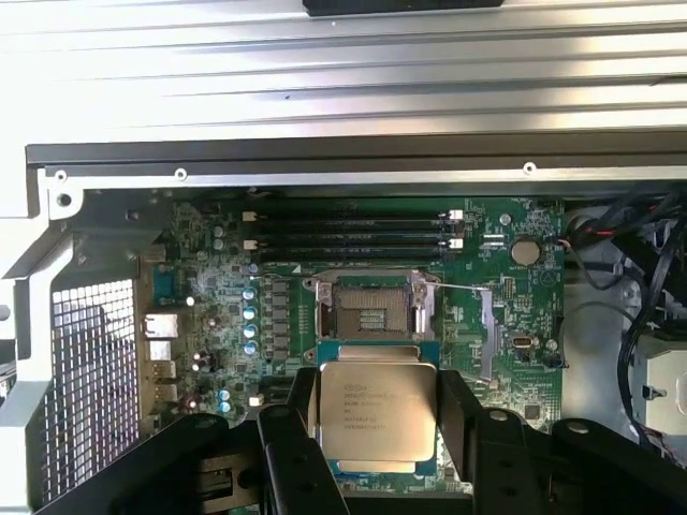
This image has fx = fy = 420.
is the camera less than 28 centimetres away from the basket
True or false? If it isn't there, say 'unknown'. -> unknown
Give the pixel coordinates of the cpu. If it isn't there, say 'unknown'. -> <378, 414>
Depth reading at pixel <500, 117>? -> 16.8 centimetres
